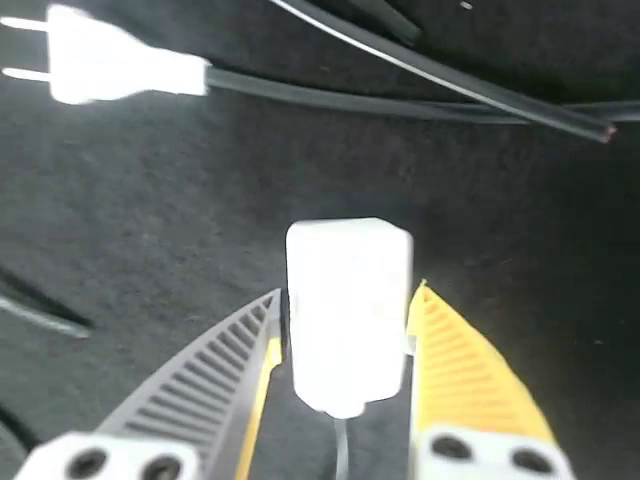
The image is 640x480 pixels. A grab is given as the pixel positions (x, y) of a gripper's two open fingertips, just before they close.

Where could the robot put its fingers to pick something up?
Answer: [[488, 155], [536, 49]]

